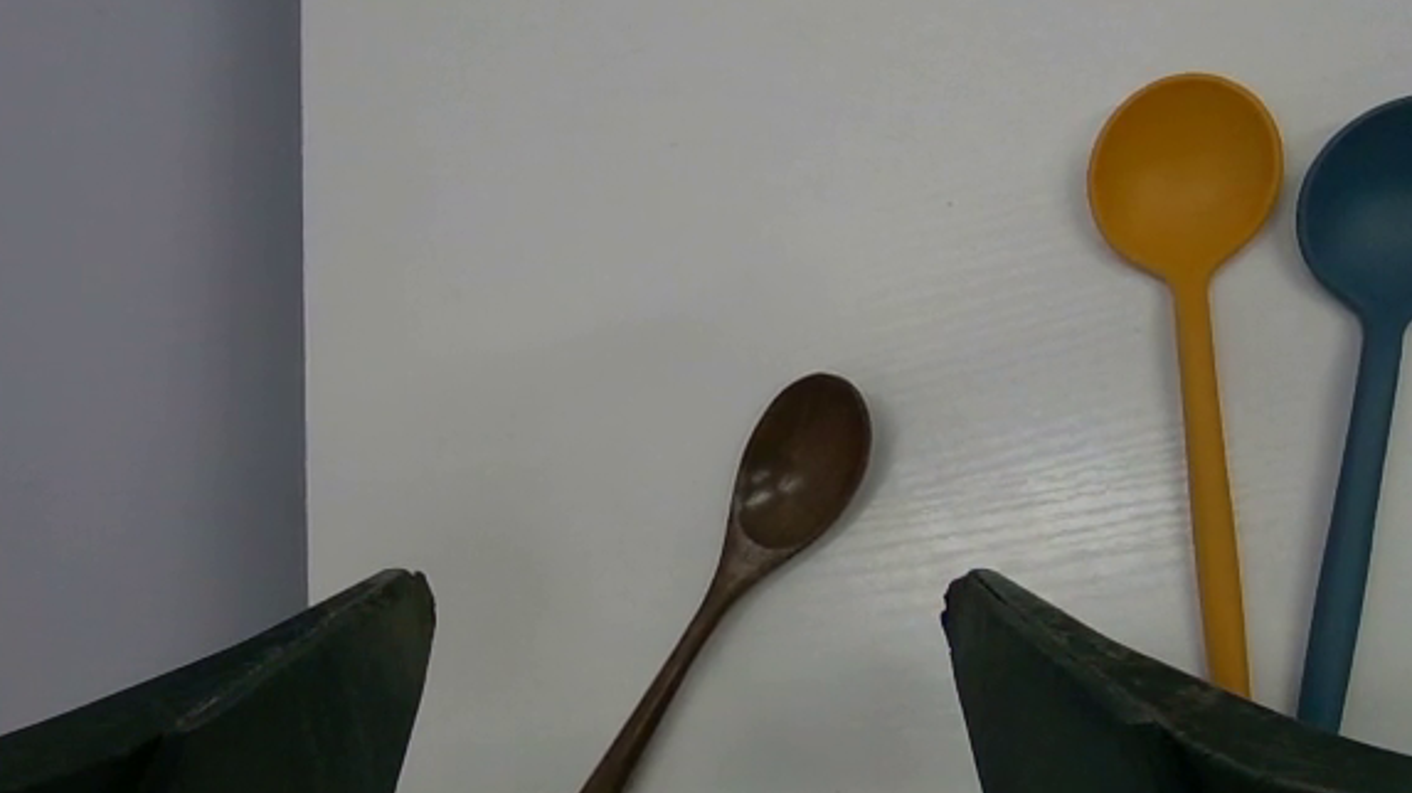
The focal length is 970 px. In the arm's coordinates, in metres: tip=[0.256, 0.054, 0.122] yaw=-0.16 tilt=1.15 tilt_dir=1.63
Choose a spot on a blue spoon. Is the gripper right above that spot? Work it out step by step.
Blue spoon: at (1398, 200)
Where the gripper would land: (888, 617)
Gap right in the picture ≈ 0.120 m
Gap up in the picture ≈ 0.084 m
Picture right, in the arm's axes = (cos(yaw), sin(yaw)) = (cos(-0.16), sin(-0.16)) = (0.987, -0.159)
Picture up, in the arm's axes = (-sin(yaw), cos(yaw)) = (0.159, 0.987)
Move = gap right · picture right + gap up · picture up = 0.120 · (0.987, -0.159) + 0.084 · (0.159, 0.987) = (0.132, 0.064) m
Goal = tip + move = (0.256, 0.054) + (0.132, 0.064) = (0.388, 0.118) m
Distance to move = √(0.132² + 0.064²) = 0.147 m
Lined up (within 0.02 m)? 0.147 ≥ 0.02, so no
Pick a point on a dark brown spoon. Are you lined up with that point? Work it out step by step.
Dark brown spoon: at (807, 454)
Where the gripper would land: (888, 617)
Gap right in the picture ≈ -0.015 m
Gap up in the picture ≈ 0.041 m
Picture right, in the arm's axes = (cos(yaw), sin(yaw)) = (cos(-0.16), sin(-0.16)) = (0.987, -0.159)
Picture up, in the arm's axes = (-sin(yaw), cos(yaw)) = (0.159, 0.987)
Move = gap right · picture right + gap up · picture up = -0.015 · (0.987, -0.159) + 0.041 · (0.159, 0.987) = (-0.008, 0.043) m
Goal = tip + move = (0.256, 0.054) + (-0.008, 0.043) = (0.248, 0.097) m
Distance to move = √((-0.008)² + 0.043²) = 0.044 m
Lined up (within 0.02 m)? 0.044 ≥ 0.02, so no
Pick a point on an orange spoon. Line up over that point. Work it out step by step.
Orange spoon: at (1186, 163)
Where the gripper would land: (888, 617)
Gap right in the picture ≈ 0.080 m
Gap up in the picture ≈ 0.102 m
Picture right, in the arm's axes = (cos(yaw), sin(yaw)) = (cos(-0.16), sin(-0.16)) = (0.987, -0.159)
Picture up, in the arm's axes = (-sin(yaw), cos(yaw)) = (0.159, 0.987)
Move = gap right · picture right + gap up · picture up = 0.080 · (0.987, -0.159) + 0.102 · (0.159, 0.987) = (0.095, 0.088) m
Goal = tip + move = (0.256, 0.054) + (0.095, 0.088) = (0.351, 0.142) m
Distance to move = √(0.095² + 0.088²) = 0.129 m
Lined up already (within 0.02 m)? 0.129 ≥ 0.02, so no
